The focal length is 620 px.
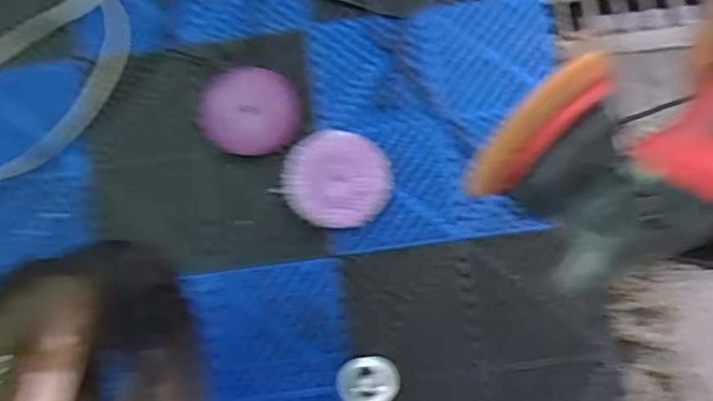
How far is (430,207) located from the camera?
0.982 meters

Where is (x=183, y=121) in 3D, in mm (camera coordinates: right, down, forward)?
(-291, -133, 1039)

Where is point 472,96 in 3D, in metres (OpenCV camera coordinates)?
(0.190, -0.170, 1.015)

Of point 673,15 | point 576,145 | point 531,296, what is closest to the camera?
point 576,145

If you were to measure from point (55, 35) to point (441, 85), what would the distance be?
2.155 ft

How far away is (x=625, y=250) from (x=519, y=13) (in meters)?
0.700

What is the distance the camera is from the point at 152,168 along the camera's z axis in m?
1.030

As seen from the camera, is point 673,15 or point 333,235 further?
point 673,15

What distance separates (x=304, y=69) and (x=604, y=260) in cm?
69.7

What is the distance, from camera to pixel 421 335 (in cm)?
93.9

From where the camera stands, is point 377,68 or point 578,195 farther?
point 377,68

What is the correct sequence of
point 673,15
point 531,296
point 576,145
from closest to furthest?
point 576,145 → point 531,296 → point 673,15

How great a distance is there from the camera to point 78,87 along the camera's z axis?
103.2 centimetres

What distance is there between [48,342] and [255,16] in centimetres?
65.4

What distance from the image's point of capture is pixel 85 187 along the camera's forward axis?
3.351 feet

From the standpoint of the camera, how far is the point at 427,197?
98.6 cm

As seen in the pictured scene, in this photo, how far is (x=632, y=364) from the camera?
0.930 m

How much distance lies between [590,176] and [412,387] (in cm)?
55.6

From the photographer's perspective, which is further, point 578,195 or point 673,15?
point 673,15

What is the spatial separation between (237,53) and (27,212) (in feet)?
1.421

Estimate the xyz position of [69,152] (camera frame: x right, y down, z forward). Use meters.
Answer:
(-0.482, -0.080, 1.035)

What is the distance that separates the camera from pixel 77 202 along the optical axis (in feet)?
3.341

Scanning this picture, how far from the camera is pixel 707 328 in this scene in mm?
943
